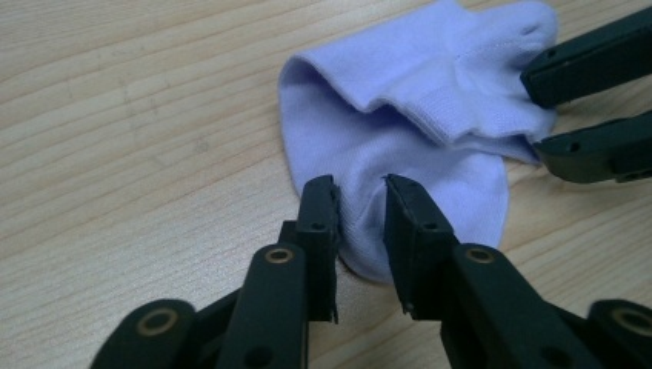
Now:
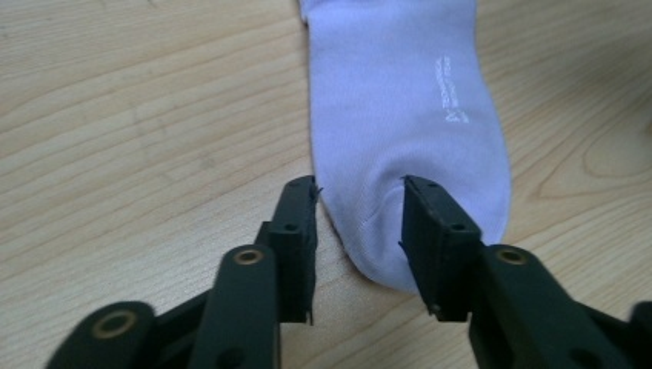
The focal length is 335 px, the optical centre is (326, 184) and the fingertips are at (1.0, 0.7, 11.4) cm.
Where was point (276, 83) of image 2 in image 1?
[277, 62]
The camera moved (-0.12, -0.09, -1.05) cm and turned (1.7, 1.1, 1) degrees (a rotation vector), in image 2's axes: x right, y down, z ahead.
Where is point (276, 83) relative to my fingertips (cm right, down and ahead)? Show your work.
Same point in image 1: (277, 62)
Lens distortion: small
With the camera's turn undone = (277, 62) rotated by (-1.7, -1.1, -1) degrees = (269, 74)
Parallax in y = 74 - 83 = -9 px, too small to triangulate
Estimated depth ≈ 15.0 cm
Right of the camera = (x - centre x) × depth / focal length = (276 - 326) × 15.0 / 335 = -2.2 cm
Down from the camera = (y - centre y) × depth / focal length = (83 - 184) × 15.0 / 335 = -4.5 cm
Offset = (right, down, depth) - fingertips = (-2.2, -4.5, 15.0) - (1.0, 0.7, 11.4) = (-3.2, -5.2, 3.6) cm
If I closed now, would that point be between the fingertips? no
